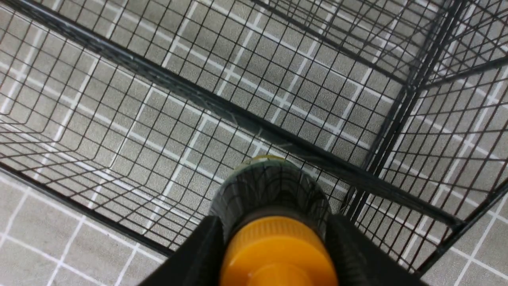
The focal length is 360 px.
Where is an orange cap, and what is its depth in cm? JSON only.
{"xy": [278, 255], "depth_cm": 9.1}
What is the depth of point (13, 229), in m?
0.289
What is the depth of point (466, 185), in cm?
29.5
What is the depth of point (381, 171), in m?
0.291
